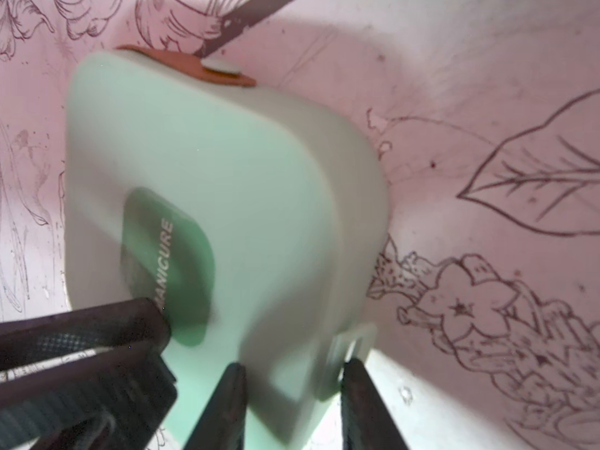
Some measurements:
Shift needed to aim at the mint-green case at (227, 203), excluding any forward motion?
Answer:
0.7 inches left, then 1.6 inches up
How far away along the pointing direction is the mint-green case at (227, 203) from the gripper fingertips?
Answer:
0.6 inches
